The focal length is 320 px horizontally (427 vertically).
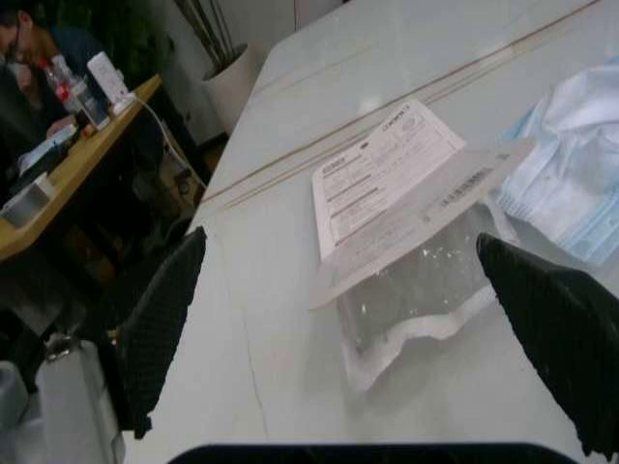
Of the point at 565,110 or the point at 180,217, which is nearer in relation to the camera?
the point at 565,110

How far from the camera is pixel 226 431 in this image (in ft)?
0.61

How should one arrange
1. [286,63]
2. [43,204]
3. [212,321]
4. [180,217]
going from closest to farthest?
[212,321] → [286,63] → [43,204] → [180,217]

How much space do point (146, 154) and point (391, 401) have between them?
1.91 meters

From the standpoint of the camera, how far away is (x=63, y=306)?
1534mm

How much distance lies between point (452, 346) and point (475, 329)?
0.01m

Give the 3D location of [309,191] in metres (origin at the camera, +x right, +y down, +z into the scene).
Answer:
(0.001, -0.028, 0.287)

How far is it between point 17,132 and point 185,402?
166.0 centimetres

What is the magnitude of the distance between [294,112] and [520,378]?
33.0 centimetres

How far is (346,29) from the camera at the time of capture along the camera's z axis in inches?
19.50

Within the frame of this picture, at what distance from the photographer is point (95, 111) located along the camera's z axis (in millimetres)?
1156

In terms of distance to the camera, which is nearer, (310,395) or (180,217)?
(310,395)

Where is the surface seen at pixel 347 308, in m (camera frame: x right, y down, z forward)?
(0.023, 0.033, 0.182)

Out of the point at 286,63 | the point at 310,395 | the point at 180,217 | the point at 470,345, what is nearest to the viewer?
the point at 470,345

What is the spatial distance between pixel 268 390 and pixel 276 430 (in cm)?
2.1

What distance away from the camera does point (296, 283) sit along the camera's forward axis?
227mm

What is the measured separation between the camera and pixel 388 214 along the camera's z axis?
206 millimetres

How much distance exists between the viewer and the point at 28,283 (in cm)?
143.0

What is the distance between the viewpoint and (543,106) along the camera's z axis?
19.4 centimetres

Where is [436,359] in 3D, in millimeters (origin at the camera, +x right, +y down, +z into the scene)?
(64, 47, 155)

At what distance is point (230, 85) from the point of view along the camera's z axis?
1.98 meters

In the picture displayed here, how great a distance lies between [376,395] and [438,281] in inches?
2.29

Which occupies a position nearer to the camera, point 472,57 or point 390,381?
point 390,381
